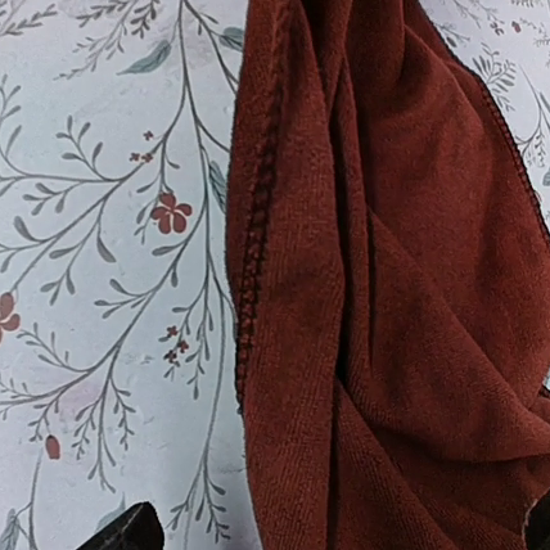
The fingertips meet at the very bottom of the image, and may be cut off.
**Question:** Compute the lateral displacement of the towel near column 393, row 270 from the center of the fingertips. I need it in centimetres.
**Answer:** Right: 2 centimetres.

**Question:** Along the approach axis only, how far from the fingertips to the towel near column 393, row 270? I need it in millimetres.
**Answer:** 88 millimetres.

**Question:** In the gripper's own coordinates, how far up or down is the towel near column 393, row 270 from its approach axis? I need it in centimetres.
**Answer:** Up: 3 centimetres.

